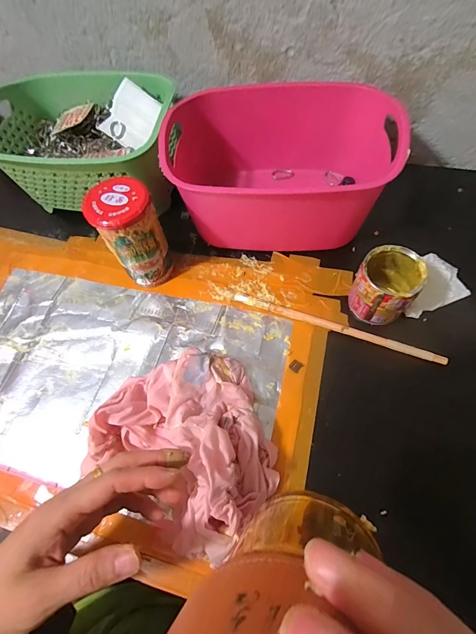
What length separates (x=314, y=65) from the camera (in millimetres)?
428

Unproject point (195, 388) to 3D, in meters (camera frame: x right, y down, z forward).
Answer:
(-0.043, 0.073, 0.322)

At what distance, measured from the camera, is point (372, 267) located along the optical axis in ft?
1.241

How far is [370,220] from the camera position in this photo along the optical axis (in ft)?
1.443

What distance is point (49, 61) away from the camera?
1.642 feet

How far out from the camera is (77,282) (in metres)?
0.426

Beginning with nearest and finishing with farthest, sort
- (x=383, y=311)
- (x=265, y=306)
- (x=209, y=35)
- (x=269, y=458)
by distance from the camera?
(x=269, y=458) < (x=383, y=311) < (x=265, y=306) < (x=209, y=35)

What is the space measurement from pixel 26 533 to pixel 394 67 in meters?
0.606

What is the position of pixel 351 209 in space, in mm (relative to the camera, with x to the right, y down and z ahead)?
(127, -121, 354)

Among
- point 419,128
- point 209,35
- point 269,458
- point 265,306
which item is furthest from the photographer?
point 419,128

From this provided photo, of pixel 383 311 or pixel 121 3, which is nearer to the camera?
pixel 383 311

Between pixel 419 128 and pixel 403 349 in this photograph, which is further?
pixel 419 128

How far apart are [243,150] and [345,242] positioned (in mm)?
200

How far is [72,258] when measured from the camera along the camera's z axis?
449mm

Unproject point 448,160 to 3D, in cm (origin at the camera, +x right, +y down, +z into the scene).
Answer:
(32.9, -24.5, 49.4)

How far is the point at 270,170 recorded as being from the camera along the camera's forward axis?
0.489m

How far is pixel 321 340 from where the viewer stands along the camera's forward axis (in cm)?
37.2

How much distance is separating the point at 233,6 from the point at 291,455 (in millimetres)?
534

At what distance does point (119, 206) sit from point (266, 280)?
19.3 cm

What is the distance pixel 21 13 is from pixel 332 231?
1.783ft

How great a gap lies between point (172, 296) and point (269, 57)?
0.353 metres

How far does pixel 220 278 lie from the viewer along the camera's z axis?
1.361 feet

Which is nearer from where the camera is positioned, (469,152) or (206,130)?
(206,130)
